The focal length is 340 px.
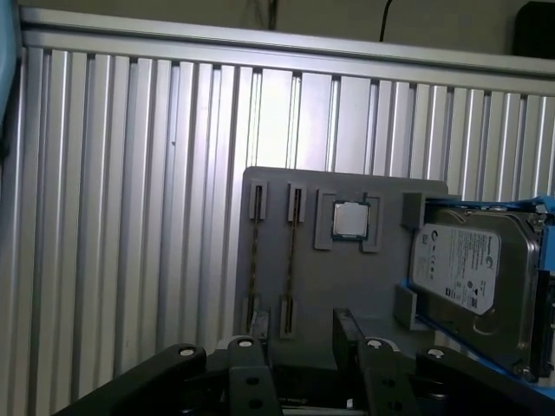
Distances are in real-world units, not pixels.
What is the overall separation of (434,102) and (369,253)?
0.17m

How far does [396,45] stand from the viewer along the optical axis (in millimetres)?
339

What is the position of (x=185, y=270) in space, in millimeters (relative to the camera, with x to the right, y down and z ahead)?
(-92, 58, 338)

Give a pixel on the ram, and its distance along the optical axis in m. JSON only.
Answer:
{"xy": [291, 259], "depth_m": 0.331}

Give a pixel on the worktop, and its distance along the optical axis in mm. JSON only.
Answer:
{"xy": [131, 217], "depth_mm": 333}

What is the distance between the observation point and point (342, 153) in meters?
0.34

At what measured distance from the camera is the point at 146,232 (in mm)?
334

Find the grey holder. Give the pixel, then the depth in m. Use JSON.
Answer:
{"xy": [347, 277], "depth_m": 0.338}

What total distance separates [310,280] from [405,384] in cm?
25.0

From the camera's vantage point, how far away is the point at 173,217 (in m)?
0.34

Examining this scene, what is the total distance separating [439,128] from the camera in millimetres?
346

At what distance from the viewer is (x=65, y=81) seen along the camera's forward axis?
0.32 m

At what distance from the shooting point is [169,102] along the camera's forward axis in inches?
13.03

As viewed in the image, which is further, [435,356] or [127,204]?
[127,204]

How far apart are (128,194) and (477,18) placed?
408 millimetres

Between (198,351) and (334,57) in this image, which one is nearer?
(198,351)

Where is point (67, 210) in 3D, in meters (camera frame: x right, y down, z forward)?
(-0.204, -0.002, 0.329)

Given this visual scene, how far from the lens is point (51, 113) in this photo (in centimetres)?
32.4

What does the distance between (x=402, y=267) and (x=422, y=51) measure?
0.22 meters
